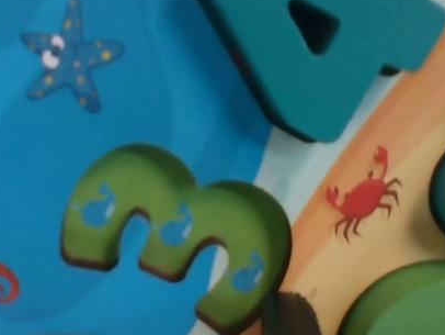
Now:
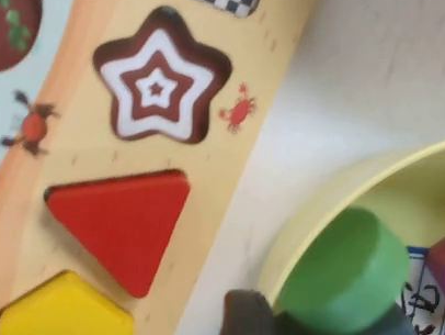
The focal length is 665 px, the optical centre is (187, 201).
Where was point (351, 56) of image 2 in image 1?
out of view
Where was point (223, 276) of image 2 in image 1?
out of view
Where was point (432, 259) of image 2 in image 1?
out of view
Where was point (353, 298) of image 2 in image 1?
out of view
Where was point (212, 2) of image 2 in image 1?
out of view
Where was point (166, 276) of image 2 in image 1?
out of view
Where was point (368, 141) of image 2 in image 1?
out of view
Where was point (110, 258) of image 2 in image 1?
out of view
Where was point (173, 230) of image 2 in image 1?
out of view
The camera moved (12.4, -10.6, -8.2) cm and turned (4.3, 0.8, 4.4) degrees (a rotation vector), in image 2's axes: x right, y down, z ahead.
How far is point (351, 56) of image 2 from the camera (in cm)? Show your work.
Same point in image 1: out of view, so can't triangulate
Estimated depth ≈ 17.6 cm
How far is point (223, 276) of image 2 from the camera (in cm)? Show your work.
Same point in image 1: out of view, so can't triangulate
Estimated depth ≈ 18.6 cm
